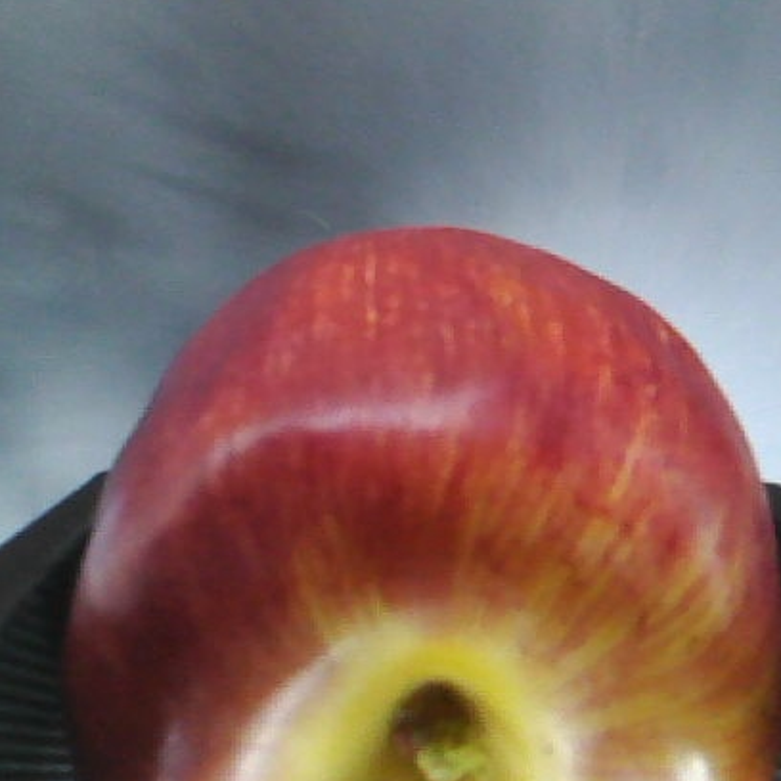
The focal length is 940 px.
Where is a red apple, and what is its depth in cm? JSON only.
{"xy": [433, 540], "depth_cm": 7.1}
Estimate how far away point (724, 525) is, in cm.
8.4
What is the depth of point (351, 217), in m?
0.211
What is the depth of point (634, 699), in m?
0.071
